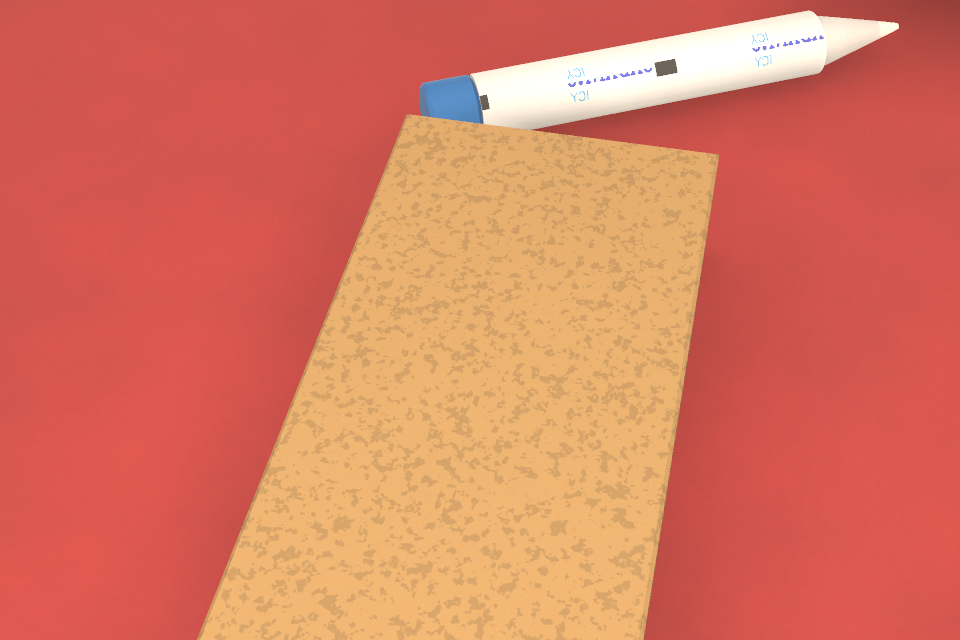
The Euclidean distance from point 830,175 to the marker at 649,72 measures 5.3 cm.
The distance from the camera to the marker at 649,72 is 34.5 cm.
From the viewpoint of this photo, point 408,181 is 29.5 cm away.
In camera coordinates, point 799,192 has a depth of 33.4 cm.
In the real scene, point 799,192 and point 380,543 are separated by 15.8 cm, point to point.
